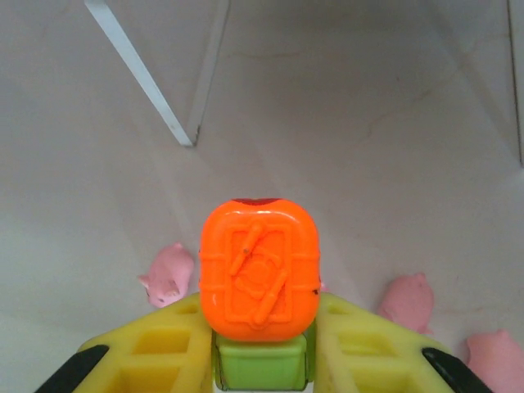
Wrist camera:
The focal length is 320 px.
With the orange-topped toy located at (x=259, y=249) as reference, camera depth of the pink pig toy located at (x=166, y=282): farther.
To reach the orange-topped toy located at (x=259, y=249), the pink pig toy located at (x=166, y=282) would have to move horizontally in the image, toward the right.
